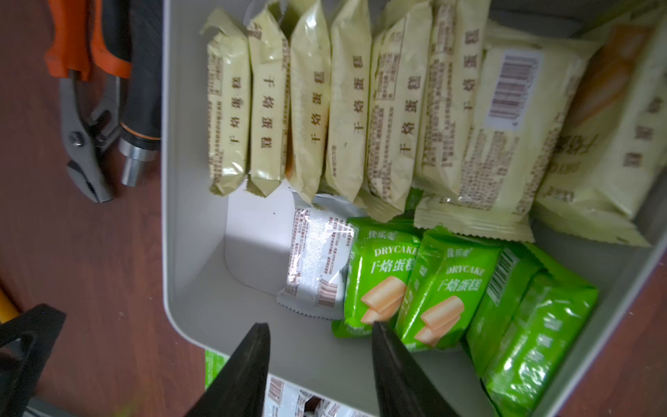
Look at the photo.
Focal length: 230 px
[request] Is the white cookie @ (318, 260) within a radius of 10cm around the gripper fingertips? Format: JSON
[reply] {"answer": true}
